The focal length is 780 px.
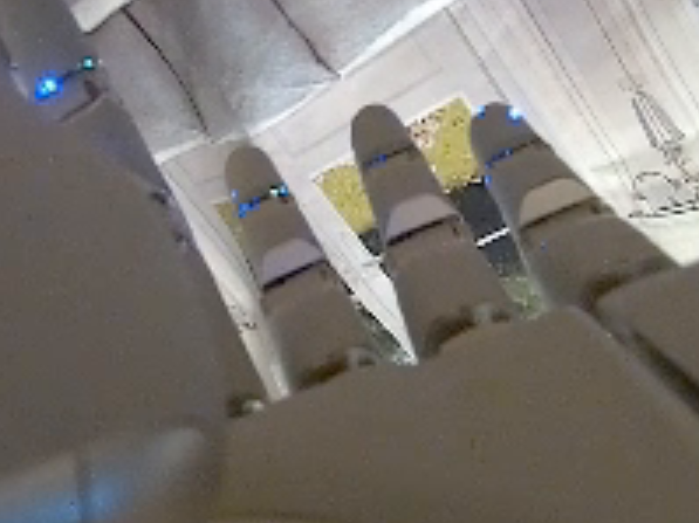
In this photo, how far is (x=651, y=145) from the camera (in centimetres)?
62.7

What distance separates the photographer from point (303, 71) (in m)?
0.630

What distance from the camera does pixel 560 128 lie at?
2.095 feet

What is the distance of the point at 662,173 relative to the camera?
0.643 m

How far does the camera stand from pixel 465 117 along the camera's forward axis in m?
0.644

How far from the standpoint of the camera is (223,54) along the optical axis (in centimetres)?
63.9

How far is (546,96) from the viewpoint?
24.45 inches

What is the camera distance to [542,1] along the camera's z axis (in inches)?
22.41
